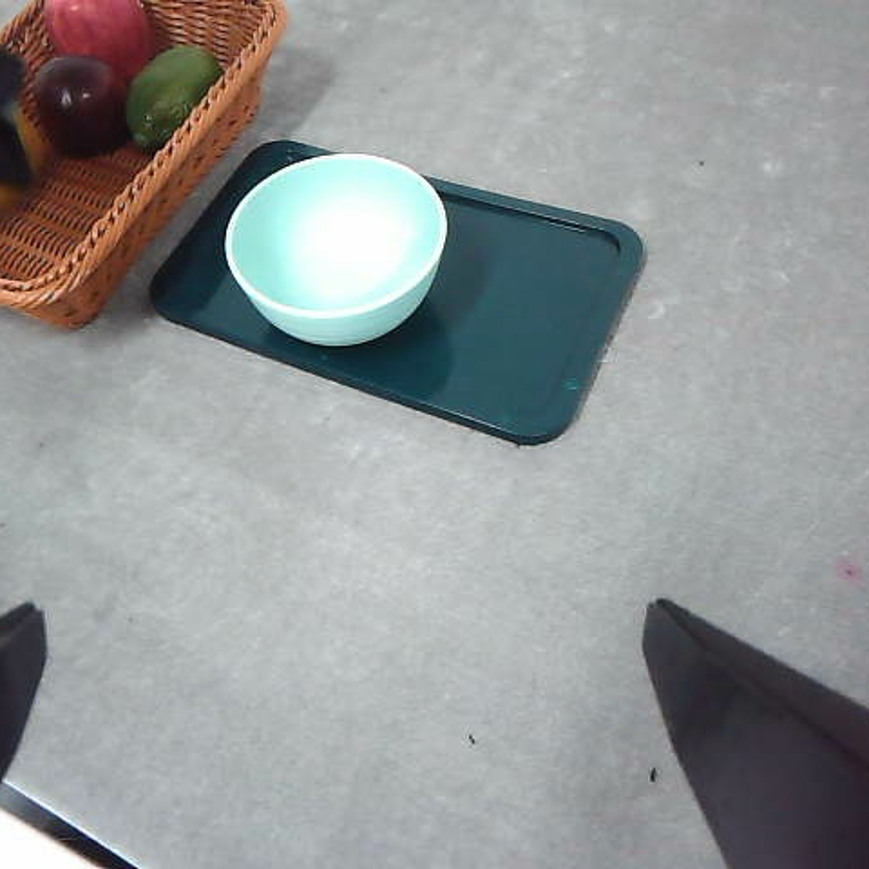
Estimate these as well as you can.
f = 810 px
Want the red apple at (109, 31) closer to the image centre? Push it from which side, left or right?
left
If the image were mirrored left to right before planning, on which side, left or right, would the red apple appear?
right
